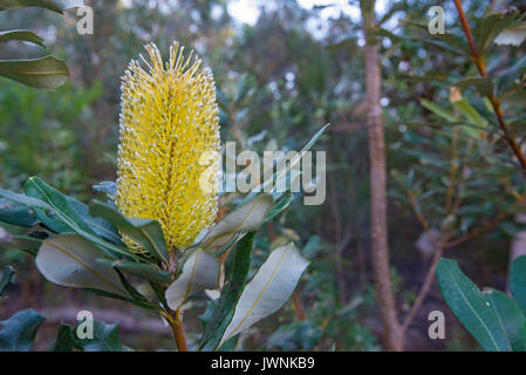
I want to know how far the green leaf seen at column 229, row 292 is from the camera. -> 348 millimetres, roughly.
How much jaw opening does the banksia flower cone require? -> That'd be about 69 millimetres.
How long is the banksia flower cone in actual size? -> Estimated 136 millimetres.
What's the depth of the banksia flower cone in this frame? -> Its depth is about 349 millimetres.
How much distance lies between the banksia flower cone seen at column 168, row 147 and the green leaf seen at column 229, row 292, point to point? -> Roughly 106 millimetres.
